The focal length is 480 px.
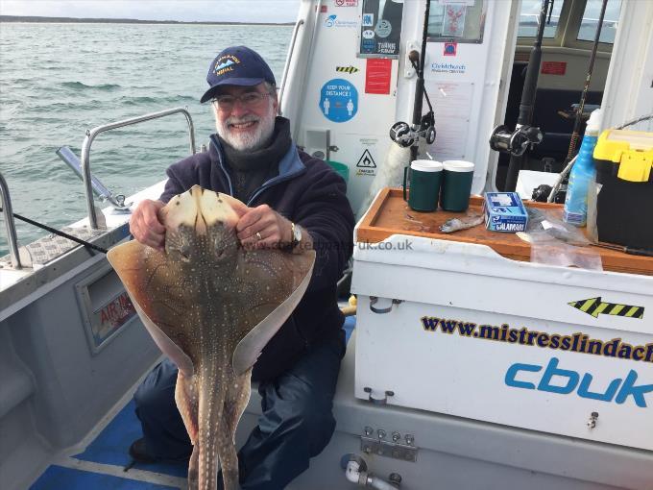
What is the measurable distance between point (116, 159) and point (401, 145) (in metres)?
8.61

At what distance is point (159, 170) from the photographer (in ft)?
32.4

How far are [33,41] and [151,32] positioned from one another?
44.7ft

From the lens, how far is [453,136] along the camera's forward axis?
3.76 m

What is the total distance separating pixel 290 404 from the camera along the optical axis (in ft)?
6.61

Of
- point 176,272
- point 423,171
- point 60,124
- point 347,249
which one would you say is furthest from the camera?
point 60,124

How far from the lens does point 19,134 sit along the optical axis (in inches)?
457

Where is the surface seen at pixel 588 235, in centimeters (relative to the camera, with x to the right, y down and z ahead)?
(94, -3, 173)

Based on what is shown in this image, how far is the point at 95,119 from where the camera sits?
41.9ft

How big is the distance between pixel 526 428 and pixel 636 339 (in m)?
0.57

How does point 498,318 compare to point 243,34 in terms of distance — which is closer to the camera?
point 498,318

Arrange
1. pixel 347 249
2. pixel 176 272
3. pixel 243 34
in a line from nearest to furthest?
1. pixel 176 272
2. pixel 347 249
3. pixel 243 34

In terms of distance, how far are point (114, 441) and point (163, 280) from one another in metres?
1.56

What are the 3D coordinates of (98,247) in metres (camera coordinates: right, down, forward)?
(-1.23, 0.01, 2.59)

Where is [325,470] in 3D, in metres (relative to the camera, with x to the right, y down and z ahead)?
(-0.01, 1.07, 2.29)

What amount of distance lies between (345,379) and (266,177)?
3.52 ft

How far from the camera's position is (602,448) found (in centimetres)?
183

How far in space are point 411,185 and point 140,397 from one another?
61.6 inches

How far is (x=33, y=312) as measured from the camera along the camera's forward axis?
7.48 ft

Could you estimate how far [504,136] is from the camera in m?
2.51

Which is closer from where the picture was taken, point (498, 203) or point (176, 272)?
point (176, 272)

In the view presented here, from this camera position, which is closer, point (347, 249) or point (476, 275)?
point (476, 275)

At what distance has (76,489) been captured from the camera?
7.61 feet
